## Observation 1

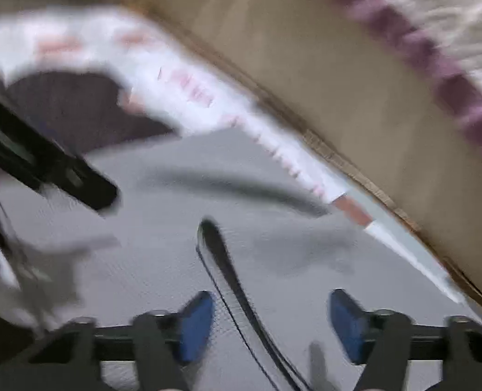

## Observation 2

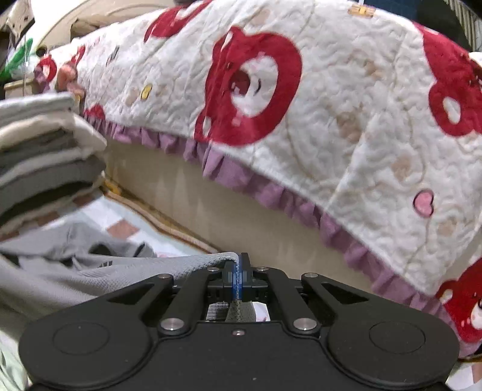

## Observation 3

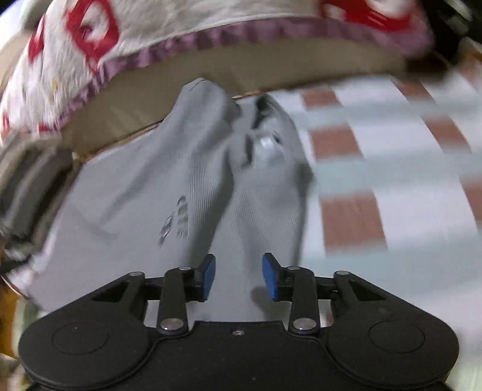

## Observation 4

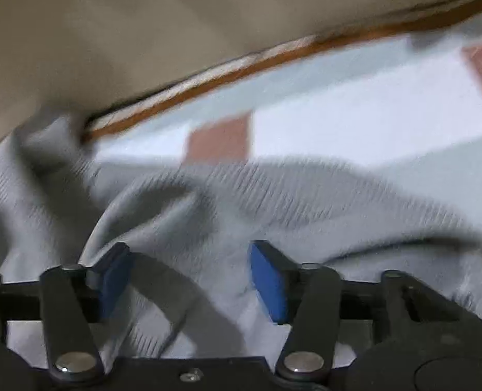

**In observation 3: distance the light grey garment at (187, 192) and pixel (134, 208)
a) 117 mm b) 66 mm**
a) 117 mm

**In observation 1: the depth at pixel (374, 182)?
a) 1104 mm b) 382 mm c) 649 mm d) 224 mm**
b) 382 mm

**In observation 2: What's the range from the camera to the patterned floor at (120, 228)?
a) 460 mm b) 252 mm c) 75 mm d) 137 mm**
a) 460 mm

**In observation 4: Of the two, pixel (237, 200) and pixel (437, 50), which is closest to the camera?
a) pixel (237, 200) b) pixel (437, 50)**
a) pixel (237, 200)

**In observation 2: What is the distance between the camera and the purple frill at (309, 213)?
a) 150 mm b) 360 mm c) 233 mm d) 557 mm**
b) 360 mm

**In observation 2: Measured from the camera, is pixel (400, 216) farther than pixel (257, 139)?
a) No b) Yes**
a) No

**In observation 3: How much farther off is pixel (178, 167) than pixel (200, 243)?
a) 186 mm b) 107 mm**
b) 107 mm

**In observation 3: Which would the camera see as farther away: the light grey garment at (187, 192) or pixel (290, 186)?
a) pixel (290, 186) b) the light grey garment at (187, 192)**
b) the light grey garment at (187, 192)

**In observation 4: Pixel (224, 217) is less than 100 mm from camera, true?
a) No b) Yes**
a) No

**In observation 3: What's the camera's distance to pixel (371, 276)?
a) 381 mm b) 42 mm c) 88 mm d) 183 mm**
d) 183 mm

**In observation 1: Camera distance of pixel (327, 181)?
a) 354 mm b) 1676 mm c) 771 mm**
a) 354 mm

